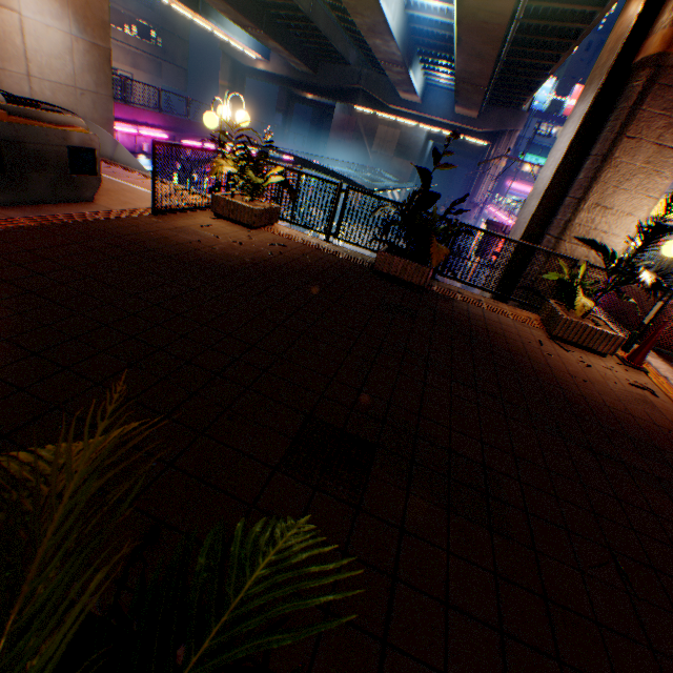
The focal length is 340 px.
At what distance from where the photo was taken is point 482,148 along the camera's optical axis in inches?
1779

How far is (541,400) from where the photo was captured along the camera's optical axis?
3.93 m

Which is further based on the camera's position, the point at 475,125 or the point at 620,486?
the point at 475,125

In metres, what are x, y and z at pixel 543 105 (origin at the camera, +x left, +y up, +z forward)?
(-34.98, 39.08, 56.97)

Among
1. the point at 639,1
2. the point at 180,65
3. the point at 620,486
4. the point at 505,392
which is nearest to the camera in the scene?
the point at 620,486

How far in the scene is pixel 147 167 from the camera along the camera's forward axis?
67.5 ft

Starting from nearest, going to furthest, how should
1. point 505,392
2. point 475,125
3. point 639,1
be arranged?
point 505,392 → point 639,1 → point 475,125

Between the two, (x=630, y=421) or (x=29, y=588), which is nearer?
(x=29, y=588)

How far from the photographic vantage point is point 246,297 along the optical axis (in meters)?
4.23

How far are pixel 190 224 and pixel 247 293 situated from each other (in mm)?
2869

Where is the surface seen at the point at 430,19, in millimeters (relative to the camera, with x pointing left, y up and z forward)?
(-4956, 16694, 17719)

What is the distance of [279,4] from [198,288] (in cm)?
3000

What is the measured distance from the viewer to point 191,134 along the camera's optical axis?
23.0 m

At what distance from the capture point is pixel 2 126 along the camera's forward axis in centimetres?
433

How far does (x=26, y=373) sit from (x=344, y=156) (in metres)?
50.4

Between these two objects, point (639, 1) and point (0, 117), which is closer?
point (0, 117)

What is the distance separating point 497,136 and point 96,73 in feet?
111

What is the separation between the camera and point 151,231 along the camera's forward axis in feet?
17.5

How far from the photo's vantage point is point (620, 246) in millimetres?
6820

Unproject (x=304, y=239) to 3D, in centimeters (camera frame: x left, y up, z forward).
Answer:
(70, 213, 738)

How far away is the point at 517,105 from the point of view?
3002 centimetres

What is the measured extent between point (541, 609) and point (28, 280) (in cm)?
486

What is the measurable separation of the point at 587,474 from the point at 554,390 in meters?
1.47
